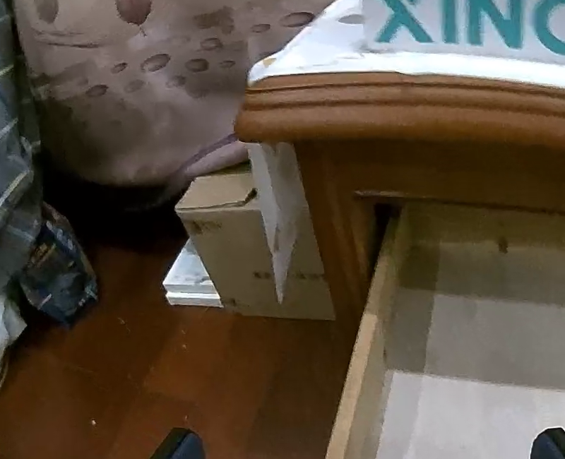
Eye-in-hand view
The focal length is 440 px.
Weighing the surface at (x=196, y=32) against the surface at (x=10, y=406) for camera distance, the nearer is the surface at (x=196, y=32).
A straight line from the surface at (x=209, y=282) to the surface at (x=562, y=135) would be 677 mm long.
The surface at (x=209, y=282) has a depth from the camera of 772 mm.
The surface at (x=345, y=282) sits 323 mm from the camera.
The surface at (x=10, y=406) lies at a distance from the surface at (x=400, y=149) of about 925 mm.
